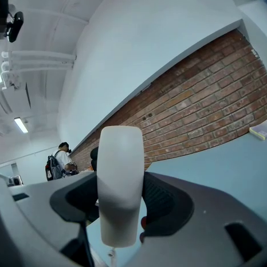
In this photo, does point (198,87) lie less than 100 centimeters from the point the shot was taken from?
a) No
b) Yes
b) Yes
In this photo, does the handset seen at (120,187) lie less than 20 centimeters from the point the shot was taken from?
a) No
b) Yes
b) Yes
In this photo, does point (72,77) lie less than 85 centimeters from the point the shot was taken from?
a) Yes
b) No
b) No
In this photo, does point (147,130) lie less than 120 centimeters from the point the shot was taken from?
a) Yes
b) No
a) Yes
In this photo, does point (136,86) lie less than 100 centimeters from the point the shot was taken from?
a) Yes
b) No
a) Yes
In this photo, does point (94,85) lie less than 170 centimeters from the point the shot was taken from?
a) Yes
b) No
a) Yes
